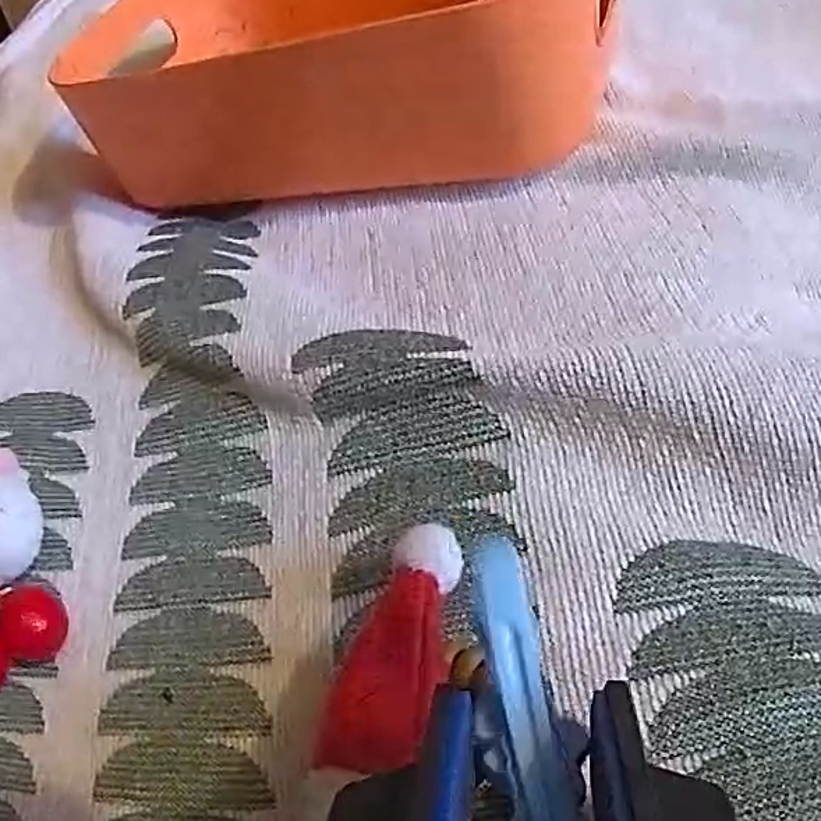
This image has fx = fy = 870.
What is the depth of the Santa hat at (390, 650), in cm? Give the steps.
Physical size ≈ 2.0 cm
Edge pixels: (351, 635), (449, 674)
Size in pixels = √((449 - 351)² + (674 - 635)²) = 105 px
Depth = focal length × physical size / size in pixels = 870 × 2.0 / 105 = 16.6 cm
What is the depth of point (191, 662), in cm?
19.0
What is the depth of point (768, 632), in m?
0.166
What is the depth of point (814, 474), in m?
0.184
